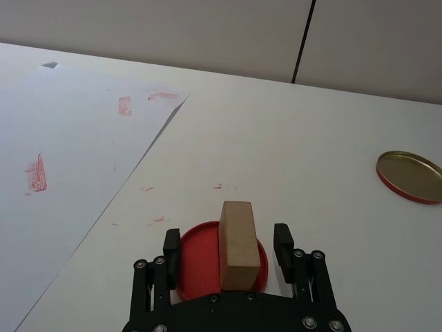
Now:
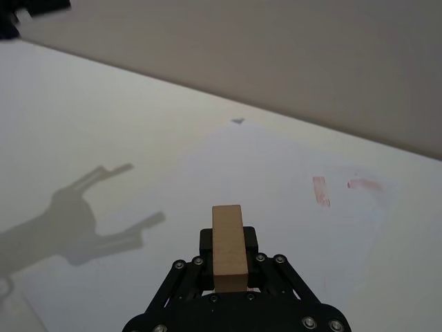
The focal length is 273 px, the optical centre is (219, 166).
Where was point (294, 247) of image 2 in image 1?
[93, 148]
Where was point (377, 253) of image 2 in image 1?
[164, 138]
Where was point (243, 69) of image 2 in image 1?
[45, 14]
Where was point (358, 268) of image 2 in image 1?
[147, 149]
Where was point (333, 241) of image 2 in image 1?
[129, 137]
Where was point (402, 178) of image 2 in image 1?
[194, 88]
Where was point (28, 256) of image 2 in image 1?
out of view
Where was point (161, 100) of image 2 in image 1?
out of view
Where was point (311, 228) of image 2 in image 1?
[111, 132]
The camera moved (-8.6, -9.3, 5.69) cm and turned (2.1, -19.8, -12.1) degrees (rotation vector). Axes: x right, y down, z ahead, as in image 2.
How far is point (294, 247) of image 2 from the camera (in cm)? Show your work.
In image 1: (93, 148)
Lens distortion: small
Without the rotation = (93, 148) rotated by (-2.1, 19.8, 12.1) degrees = (200, 145)
Disparity in y = 145 - 247 = -102 px
Pixels from centre = 145 - 166 = -21 px
Depth = (focal length · move down - pixels from centre · move ahead) / disparity = (273 · (-9.3) - (-21) · 5.69) / (-102) = (-2538.9 - (-119.49)) / (-102) = -2419.41 / (-102) = 23.7 cm
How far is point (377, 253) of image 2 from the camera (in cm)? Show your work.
In image 1: (164, 138)
Lens distortion: small
Without the rotation = (164, 138) rotated by (-2.1, 19.8, 12.1) degrees = (265, 147)
Disparity in x = 265 - 377 = -112 px
Pixels from centre = 265 - 219 = 46 px
Depth = (focal length · move right - pixels from centre · move ahead) / disparity = (273 · (-8.6) - 46 · 5.69) / (-112) = (-2347.8 - 261.74) / (-112) = -2609.54 / (-112) = 23.3 cm
